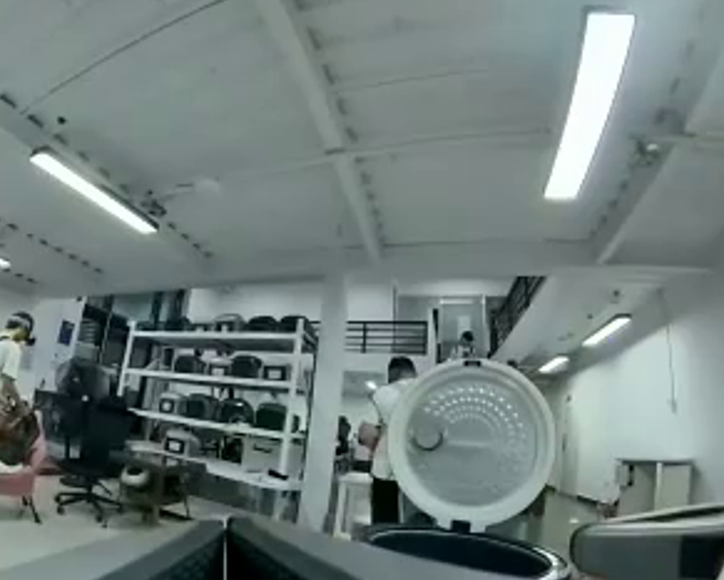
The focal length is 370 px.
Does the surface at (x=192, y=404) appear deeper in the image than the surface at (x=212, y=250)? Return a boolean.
false
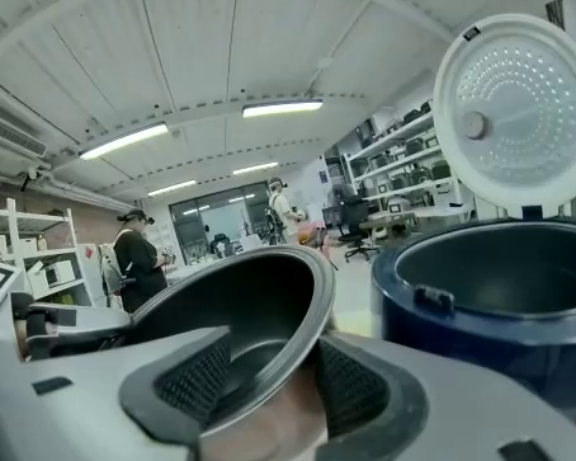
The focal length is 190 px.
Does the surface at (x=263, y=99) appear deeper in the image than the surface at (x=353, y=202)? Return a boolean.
false
